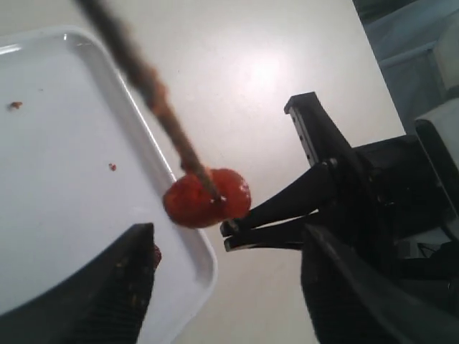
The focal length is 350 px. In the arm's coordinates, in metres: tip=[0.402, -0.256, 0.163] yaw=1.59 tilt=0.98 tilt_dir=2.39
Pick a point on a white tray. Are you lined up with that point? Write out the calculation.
White tray: pixel (66, 206)
Where the gripper would land if it went straight down: (40, 254)
Offset right in the image ≈ 0.013 m
Offset up in the image ≈ 0.034 m
Image right, in the arm's axes = (cos(yaw), sin(yaw)) = (cos(1.59), sin(1.59)) = (-0.019, 1.000)
Image up, in the arm's axes = (-sin(yaw), cos(yaw)) = (-1.000, -0.019)
Move = offset right × image right + offset up × image up = 0.013 × (-0.019, 1.000) + 0.034 × (-1.000, -0.019) = (-0.034, 0.012) m
Goal = tip + move = (0.402, -0.256) + (-0.034, 0.012) = (0.368, -0.244) m
Length of the move = √((-0.034)² + 0.012²) = 0.036 m
Lined up (within 0.02 m)? 0.036 ≥ 0.02, so no
